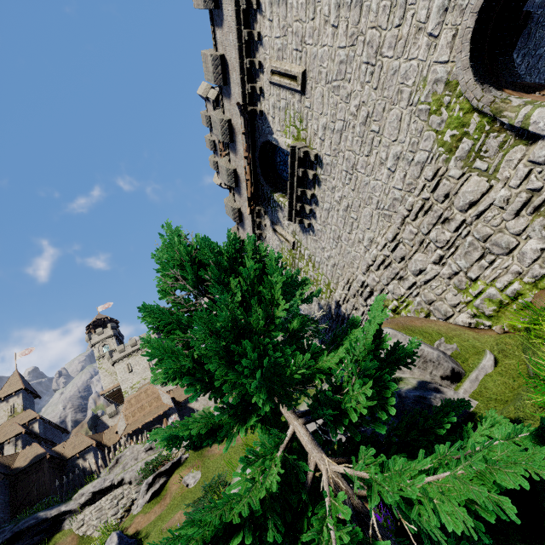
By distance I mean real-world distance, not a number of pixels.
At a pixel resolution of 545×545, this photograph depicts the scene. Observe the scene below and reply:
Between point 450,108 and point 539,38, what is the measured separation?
61.3 ft

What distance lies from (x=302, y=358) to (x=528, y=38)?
26418 mm

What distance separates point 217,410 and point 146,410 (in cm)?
3657

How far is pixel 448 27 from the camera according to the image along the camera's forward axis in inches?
257

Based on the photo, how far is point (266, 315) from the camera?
4113mm

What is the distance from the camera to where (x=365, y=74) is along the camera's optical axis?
28.5ft

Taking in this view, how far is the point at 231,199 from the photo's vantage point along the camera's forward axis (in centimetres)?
2108

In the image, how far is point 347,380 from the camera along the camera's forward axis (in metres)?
3.45

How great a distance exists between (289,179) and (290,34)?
5.42 metres

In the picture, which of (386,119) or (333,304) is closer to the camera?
(386,119)

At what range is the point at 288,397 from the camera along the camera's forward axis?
321 centimetres

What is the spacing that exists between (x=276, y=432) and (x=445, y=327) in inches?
264

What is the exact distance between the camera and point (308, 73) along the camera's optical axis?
10531 millimetres

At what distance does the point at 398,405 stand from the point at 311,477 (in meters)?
4.01

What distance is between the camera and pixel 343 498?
2.67 m

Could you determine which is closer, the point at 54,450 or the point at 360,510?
the point at 360,510

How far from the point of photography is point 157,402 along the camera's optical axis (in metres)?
34.1

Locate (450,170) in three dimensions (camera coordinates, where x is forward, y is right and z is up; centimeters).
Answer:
(775, 505, 290)

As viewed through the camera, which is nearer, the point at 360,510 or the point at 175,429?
the point at 360,510

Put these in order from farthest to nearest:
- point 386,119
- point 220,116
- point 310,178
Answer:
point 220,116, point 310,178, point 386,119

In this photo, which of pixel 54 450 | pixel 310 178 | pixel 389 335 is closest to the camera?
pixel 389 335

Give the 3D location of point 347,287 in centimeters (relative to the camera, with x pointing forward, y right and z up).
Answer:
(1345, 372, -74)

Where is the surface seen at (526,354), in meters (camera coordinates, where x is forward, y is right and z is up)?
(5.35, 4.99, -1.61)
